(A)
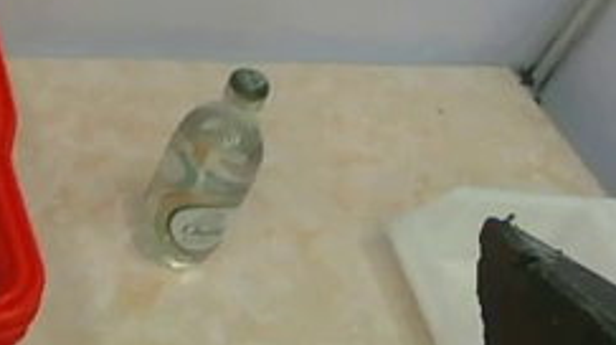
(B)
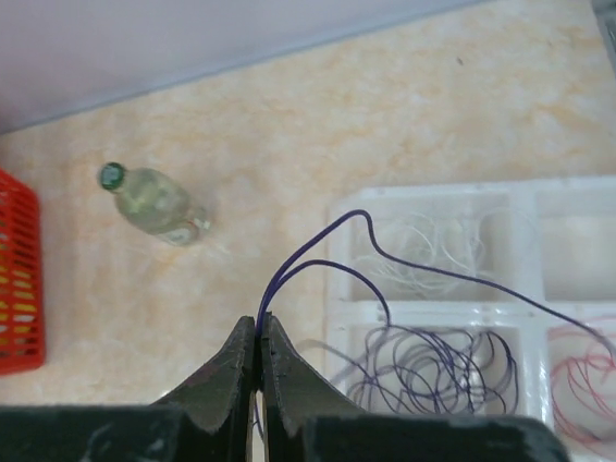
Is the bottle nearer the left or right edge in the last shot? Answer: Left.
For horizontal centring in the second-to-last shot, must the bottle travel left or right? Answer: Right.
